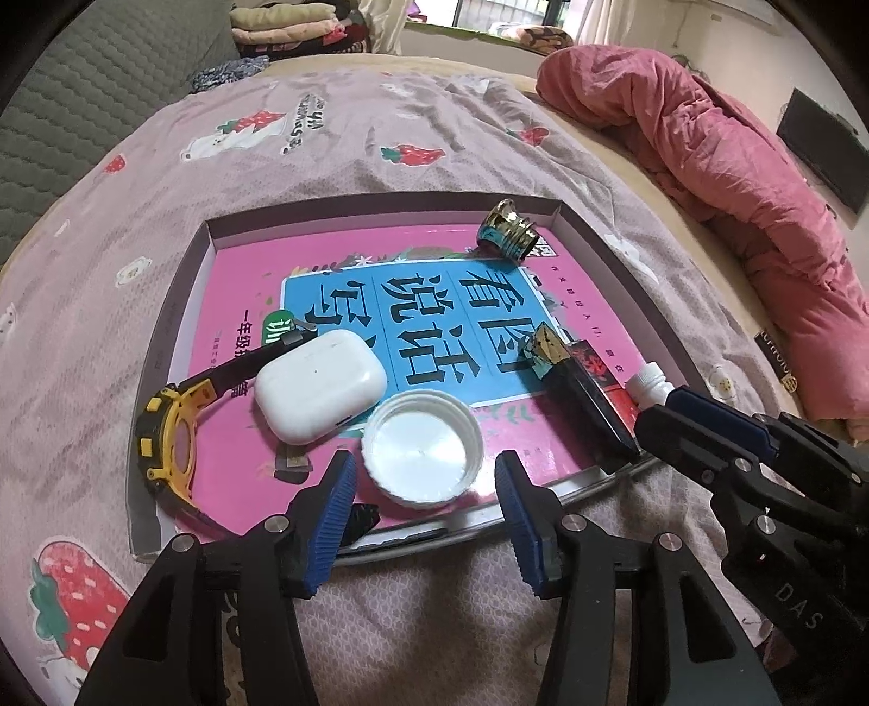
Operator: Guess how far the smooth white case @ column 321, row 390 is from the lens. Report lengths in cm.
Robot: Estimated at 14.0 centimeters.
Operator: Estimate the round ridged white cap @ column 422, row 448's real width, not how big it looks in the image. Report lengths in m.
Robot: I'd put it at 0.051 meters.
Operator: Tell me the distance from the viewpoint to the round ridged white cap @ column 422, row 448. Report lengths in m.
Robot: I'd estimate 0.140 meters.
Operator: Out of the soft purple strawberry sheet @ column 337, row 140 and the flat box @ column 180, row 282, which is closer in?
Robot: The flat box is closer to the camera.
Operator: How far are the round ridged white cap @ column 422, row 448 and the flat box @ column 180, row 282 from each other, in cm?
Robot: 17.6 centimeters or so.
